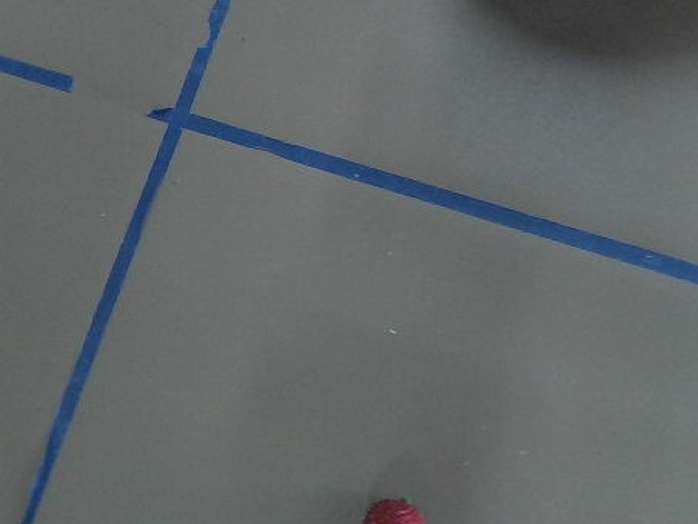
Looking at this photo, is the point at x=567, y=460 farther from the camera than the point at x=157, y=113? Answer yes or no. Answer: No
What depth would a depth sensor at the camera report for the point at x=187, y=204, in millimetres? Roughly is fine. Answer: About 416 millimetres
Could you estimate how far the point at x=213, y=501 is from the camera, in millimetres? Roughly is fine. Answer: About 393 millimetres
The point at x=213, y=501 from the point at x=570, y=63, distance, in millimetres? Roughly is fine. Answer: About 311 millimetres
How far away does the point at x=570, y=63 sit from the point where this was shot, in millimetres? Roughly is fine. Answer: About 392 millimetres
Looking at this photo, what's the depth of the point at x=483, y=142, in millimetres? Roughly is fine. Answer: About 395 millimetres
